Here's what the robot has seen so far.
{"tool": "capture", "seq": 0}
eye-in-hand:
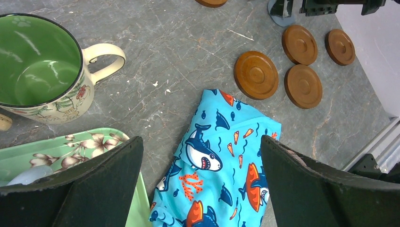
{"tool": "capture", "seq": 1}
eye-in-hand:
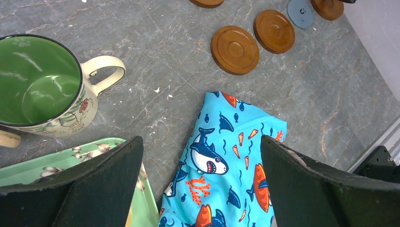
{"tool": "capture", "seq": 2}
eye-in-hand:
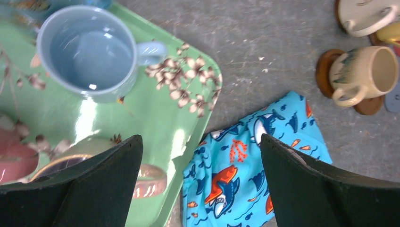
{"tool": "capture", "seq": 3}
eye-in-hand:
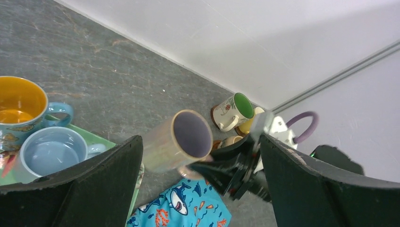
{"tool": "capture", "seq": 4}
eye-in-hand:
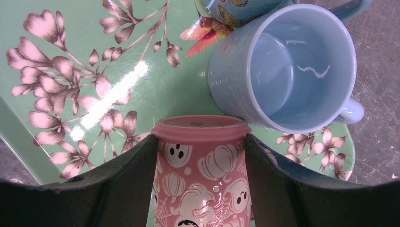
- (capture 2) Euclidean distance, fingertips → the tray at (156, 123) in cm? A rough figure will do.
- 18 centimetres.
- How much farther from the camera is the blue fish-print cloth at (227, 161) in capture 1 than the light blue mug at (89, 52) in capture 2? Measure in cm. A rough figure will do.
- 5 centimetres.
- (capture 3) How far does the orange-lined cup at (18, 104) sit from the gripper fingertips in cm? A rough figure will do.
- 39 centimetres.
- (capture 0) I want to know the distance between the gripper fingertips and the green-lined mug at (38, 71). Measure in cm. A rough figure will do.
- 28 centimetres.
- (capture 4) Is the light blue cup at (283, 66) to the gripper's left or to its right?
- Right.
